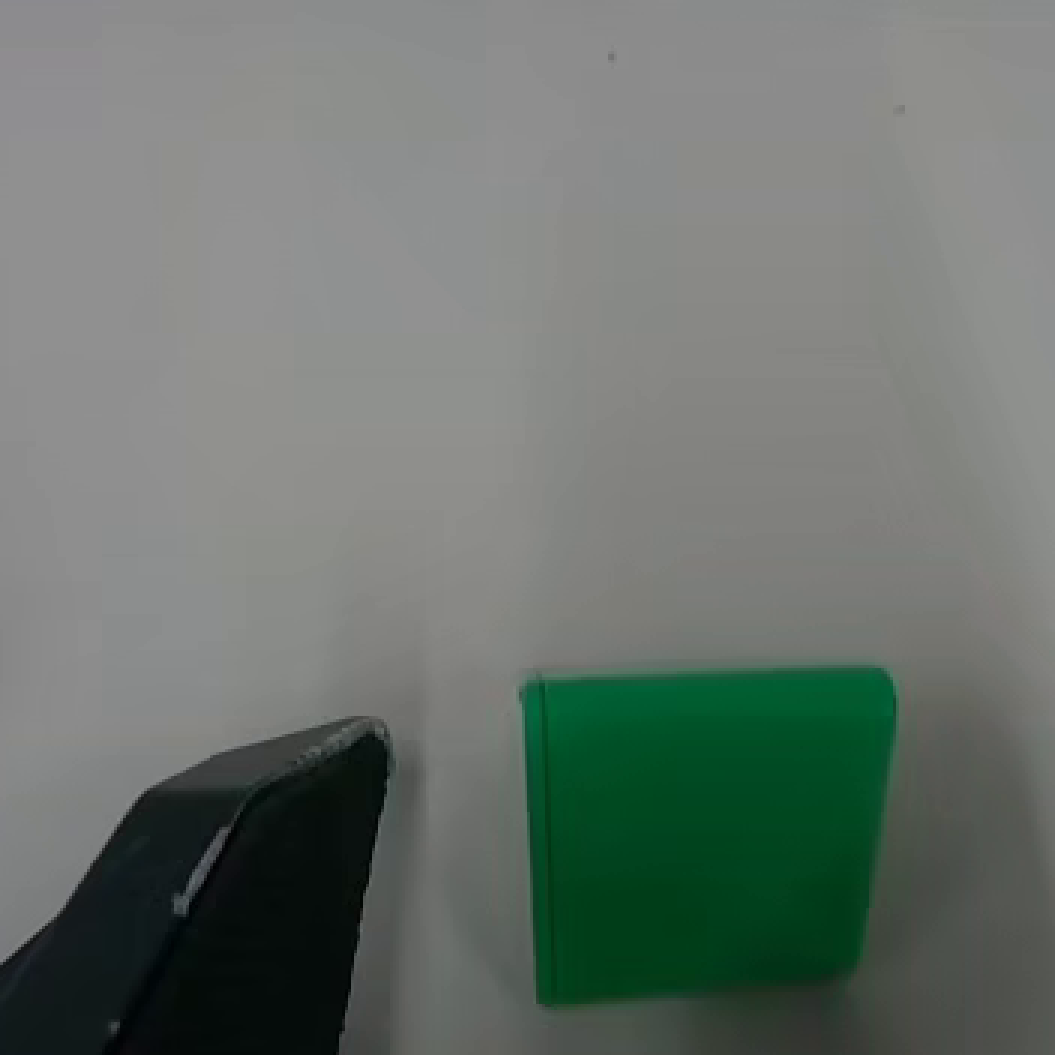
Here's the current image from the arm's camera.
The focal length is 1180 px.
A gripper closing on the green block needs an opening of about 31 millimetres.
